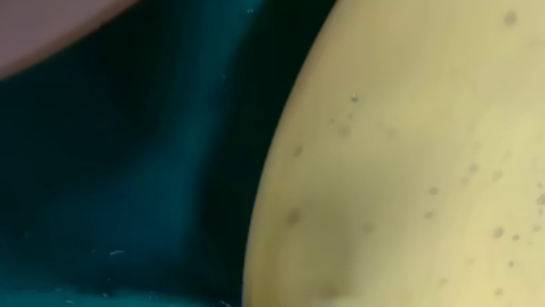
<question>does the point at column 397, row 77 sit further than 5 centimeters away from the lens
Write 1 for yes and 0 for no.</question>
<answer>1</answer>
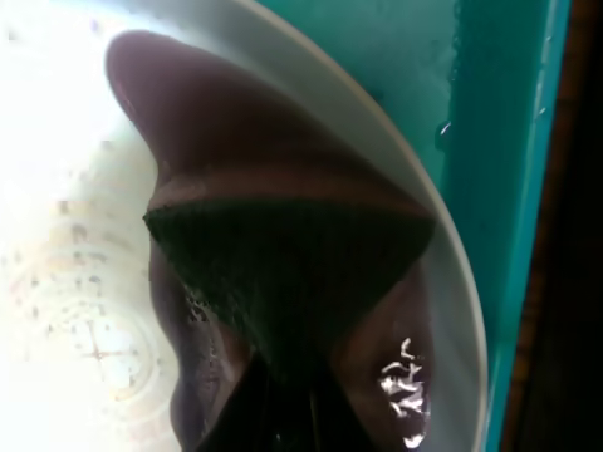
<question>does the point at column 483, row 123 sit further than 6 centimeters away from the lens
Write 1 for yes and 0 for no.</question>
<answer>1</answer>
